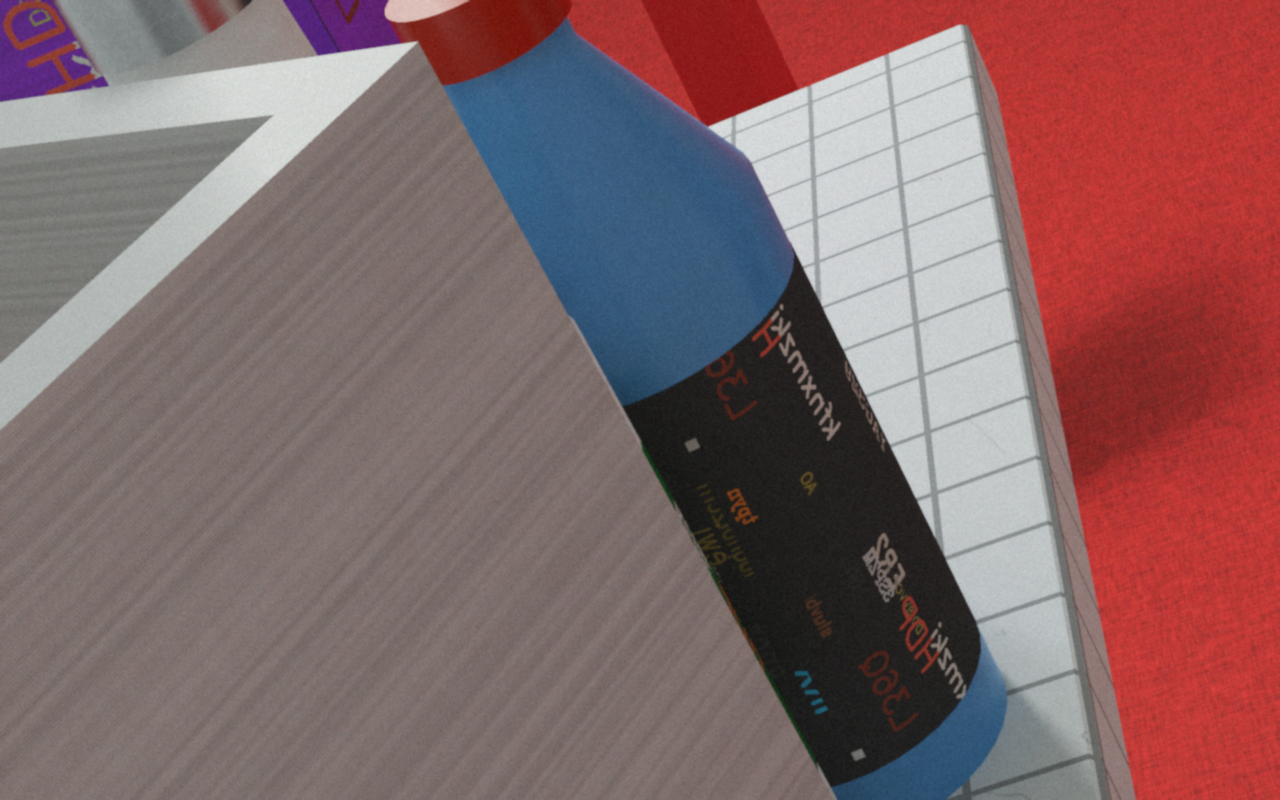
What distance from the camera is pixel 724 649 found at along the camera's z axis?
33.6cm

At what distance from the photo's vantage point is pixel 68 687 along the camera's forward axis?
0.26 meters

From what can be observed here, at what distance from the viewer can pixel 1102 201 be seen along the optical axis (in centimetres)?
229.5

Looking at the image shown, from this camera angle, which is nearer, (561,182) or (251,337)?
(251,337)

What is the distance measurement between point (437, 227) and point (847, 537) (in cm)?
18.2

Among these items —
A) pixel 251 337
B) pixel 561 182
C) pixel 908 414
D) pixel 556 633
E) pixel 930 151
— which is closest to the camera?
pixel 251 337

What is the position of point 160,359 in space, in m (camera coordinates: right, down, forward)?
(-0.052, -0.004, 0.267)

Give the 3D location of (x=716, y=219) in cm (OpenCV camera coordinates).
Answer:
(1.3, -3.2, 43.5)

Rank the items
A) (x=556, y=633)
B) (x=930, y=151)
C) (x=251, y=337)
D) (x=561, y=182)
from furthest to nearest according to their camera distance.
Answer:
1. (x=930, y=151)
2. (x=561, y=182)
3. (x=556, y=633)
4. (x=251, y=337)

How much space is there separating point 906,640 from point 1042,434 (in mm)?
121

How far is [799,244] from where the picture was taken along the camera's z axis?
28.01 inches

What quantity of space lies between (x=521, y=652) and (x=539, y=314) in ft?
0.14

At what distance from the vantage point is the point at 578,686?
0.32 metres

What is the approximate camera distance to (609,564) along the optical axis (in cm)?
31.9

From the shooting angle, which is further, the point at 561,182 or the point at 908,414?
the point at 908,414

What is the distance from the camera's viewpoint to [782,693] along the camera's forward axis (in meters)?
0.47

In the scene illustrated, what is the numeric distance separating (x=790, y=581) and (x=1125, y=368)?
1636mm

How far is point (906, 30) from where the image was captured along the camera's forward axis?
2812mm

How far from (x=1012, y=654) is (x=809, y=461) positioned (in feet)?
0.29

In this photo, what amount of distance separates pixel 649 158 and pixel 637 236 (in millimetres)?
14

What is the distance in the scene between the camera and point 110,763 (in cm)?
26.3

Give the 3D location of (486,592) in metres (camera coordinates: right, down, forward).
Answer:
(-0.019, 0.024, 0.303)
